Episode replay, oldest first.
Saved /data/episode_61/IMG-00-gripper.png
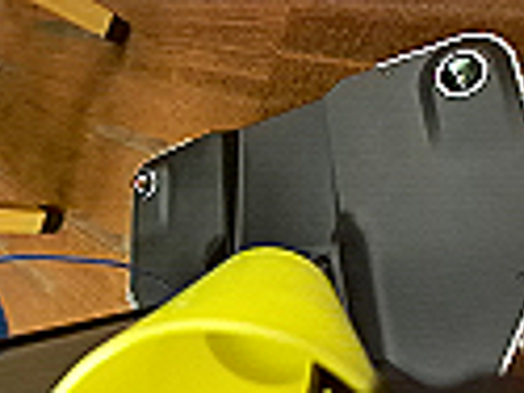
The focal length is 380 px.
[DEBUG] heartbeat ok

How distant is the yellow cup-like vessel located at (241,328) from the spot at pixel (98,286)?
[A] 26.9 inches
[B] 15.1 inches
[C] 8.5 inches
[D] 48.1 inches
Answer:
D
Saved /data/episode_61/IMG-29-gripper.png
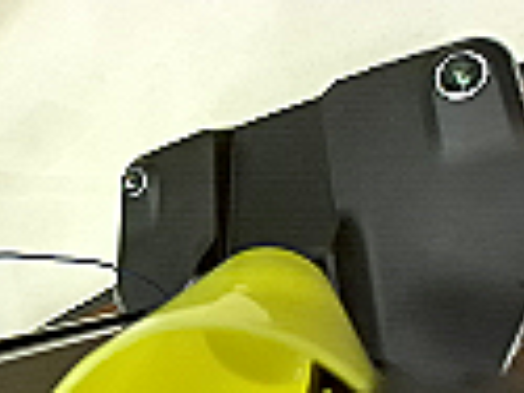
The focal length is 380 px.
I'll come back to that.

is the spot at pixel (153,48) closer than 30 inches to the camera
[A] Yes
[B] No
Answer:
B
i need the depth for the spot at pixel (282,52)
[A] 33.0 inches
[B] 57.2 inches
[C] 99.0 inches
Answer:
A
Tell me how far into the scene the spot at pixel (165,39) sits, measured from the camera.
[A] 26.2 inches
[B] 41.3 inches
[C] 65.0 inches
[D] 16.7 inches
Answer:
B
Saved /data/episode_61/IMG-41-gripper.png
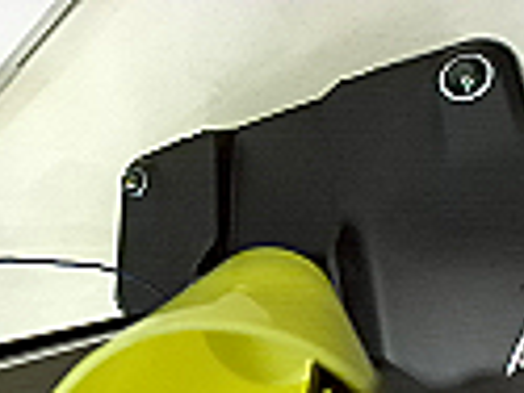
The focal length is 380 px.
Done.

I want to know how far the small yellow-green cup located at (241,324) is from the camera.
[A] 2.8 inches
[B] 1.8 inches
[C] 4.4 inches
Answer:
C
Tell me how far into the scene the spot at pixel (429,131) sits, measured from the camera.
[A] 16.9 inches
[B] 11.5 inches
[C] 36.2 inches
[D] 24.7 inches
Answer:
A
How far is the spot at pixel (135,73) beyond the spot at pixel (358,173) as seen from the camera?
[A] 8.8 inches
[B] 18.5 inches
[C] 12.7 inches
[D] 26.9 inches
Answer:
D
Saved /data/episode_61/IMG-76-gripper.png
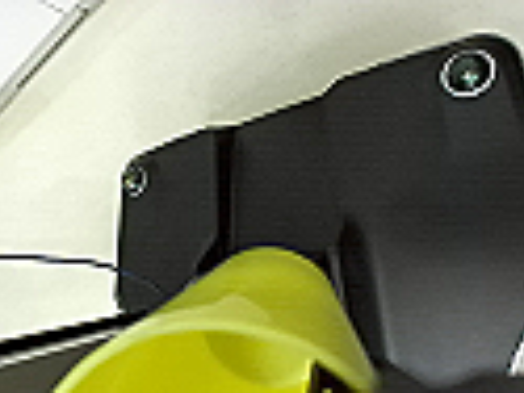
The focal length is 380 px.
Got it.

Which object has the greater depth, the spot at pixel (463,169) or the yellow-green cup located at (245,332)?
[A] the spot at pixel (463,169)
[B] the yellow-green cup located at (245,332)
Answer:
A
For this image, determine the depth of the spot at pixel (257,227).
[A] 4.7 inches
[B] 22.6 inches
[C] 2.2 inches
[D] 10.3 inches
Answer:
B
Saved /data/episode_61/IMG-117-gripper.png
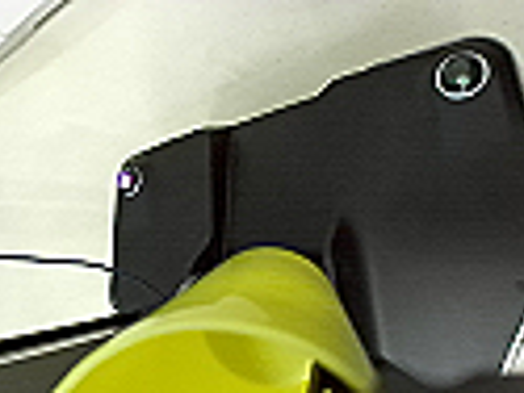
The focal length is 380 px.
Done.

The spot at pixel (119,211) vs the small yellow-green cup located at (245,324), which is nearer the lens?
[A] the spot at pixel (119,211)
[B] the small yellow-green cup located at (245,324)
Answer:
B
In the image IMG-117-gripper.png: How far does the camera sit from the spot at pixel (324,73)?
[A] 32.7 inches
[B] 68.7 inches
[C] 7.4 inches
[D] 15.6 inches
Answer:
A
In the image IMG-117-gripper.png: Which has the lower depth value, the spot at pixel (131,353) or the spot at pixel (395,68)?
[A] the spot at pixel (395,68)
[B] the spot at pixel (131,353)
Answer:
B
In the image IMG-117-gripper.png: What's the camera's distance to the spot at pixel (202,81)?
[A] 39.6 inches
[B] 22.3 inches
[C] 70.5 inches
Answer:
A
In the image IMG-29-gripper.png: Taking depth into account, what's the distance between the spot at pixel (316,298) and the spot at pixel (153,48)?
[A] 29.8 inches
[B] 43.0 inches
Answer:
B
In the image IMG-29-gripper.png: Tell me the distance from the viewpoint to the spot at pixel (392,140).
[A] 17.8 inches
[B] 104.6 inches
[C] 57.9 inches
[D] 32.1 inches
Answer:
A
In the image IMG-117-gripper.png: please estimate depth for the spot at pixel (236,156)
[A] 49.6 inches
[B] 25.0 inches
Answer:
B
